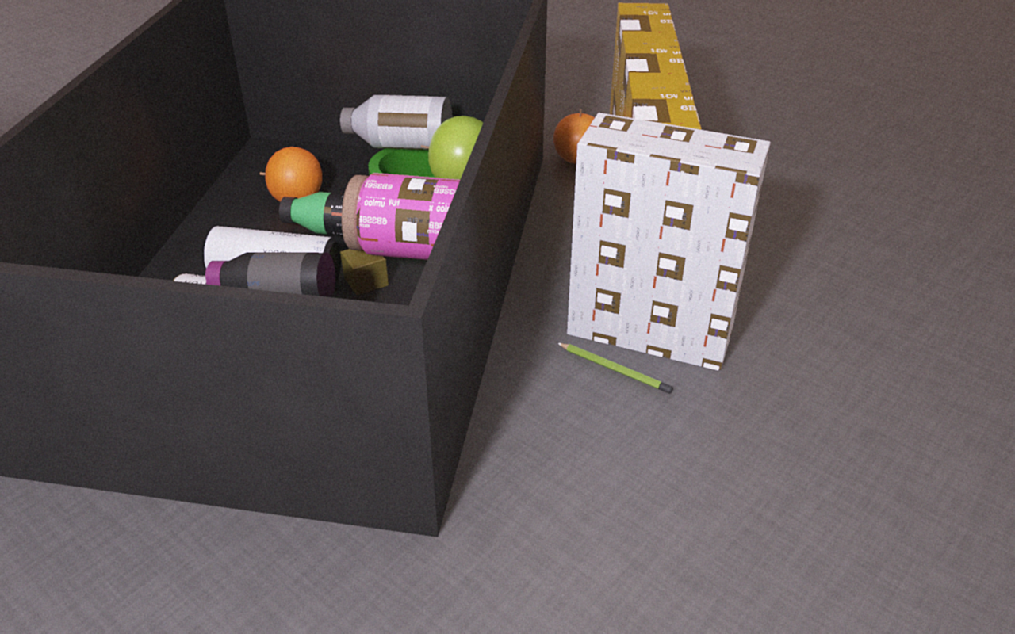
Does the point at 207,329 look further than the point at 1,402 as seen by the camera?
No

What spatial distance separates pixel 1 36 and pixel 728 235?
1.293m

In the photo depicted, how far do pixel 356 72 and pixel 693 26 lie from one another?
0.658 m

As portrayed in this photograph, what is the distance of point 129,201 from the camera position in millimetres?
936

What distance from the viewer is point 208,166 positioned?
1.097 m

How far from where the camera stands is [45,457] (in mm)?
729

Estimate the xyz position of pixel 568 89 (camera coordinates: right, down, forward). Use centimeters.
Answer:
(9.0, -33.3, 132.9)

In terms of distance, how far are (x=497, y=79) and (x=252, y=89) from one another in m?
0.320

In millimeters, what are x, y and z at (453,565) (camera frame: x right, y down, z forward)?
(-40, 188, 688)

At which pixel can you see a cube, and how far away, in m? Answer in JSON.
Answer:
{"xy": [364, 271], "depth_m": 0.928}

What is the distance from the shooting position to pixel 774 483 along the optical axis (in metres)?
0.751

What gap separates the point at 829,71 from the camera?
1377 millimetres

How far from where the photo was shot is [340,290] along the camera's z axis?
94.9 centimetres

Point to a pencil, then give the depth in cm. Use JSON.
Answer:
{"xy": [618, 368], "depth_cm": 85.1}

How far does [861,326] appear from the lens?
909 mm

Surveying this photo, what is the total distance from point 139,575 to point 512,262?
481 millimetres

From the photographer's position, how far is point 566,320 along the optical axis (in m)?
0.915

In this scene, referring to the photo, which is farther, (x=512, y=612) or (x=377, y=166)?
(x=377, y=166)

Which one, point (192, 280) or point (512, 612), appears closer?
point (512, 612)
